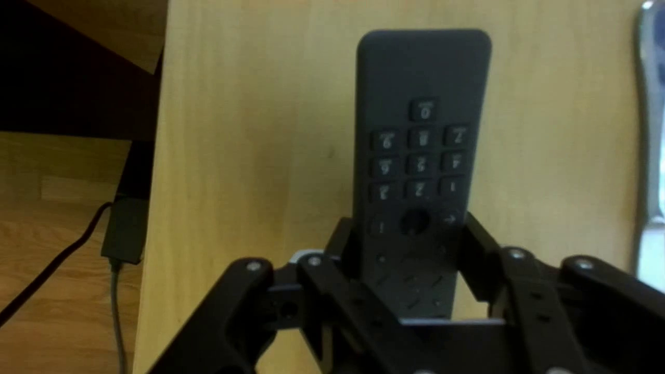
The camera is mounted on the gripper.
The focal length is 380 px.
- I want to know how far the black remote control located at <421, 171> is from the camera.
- 14.1 centimeters
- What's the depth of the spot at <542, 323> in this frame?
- 8.6 centimeters
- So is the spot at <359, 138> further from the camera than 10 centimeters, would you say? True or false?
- True
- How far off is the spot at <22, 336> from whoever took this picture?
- 96.0 centimeters
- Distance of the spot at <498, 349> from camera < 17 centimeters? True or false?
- True
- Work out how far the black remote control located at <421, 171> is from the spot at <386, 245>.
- 3.3 centimeters
